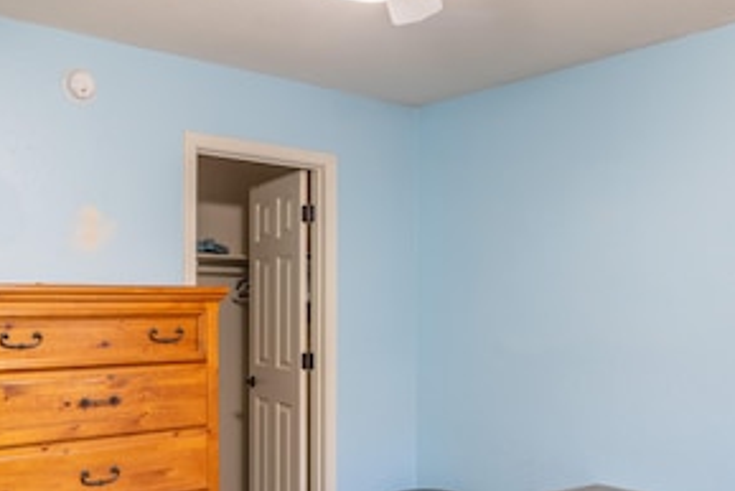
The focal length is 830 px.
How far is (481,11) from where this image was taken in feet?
10.1

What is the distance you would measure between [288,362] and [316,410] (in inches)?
12.6

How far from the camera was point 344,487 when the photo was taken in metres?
4.02

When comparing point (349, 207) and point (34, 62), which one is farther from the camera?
point (349, 207)

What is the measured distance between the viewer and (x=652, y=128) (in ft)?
11.4

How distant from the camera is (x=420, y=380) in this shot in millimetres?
4350

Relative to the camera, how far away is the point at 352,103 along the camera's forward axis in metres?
4.21

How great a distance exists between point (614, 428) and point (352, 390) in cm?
129

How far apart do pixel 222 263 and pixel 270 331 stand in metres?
0.93

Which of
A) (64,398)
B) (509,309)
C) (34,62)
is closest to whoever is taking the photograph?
(64,398)

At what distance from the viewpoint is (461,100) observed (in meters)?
4.26

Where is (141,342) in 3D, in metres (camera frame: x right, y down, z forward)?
(-0.79, 0.34, 2.83)

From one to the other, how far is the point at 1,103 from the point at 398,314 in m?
2.15

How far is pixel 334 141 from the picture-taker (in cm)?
412

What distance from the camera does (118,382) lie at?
9.08ft

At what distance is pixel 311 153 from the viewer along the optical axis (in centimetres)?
401

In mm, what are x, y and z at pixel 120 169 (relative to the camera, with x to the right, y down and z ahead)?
(-991, -296, 3356)

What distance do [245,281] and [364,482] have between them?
166cm

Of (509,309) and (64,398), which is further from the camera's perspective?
(509,309)

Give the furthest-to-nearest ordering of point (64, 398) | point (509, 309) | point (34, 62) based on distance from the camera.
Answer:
point (509, 309) > point (34, 62) > point (64, 398)

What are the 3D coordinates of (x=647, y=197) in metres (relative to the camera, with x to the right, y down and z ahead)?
(1.13, -0.18, 3.45)

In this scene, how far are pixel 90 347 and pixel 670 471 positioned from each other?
2274mm

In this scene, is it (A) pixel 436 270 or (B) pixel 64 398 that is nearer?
(B) pixel 64 398
